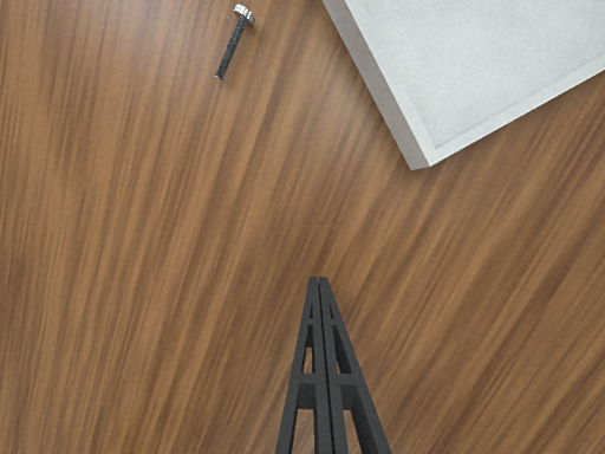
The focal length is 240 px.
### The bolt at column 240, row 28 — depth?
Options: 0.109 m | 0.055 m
0.109 m

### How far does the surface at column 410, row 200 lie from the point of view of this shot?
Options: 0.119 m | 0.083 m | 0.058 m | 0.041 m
0.119 m

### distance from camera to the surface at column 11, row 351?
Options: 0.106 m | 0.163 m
0.163 m

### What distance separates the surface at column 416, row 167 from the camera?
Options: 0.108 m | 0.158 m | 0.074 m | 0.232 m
0.108 m

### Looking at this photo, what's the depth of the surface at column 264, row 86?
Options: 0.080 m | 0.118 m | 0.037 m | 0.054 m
0.118 m

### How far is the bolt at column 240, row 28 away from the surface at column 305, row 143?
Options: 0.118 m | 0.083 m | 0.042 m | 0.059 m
0.059 m

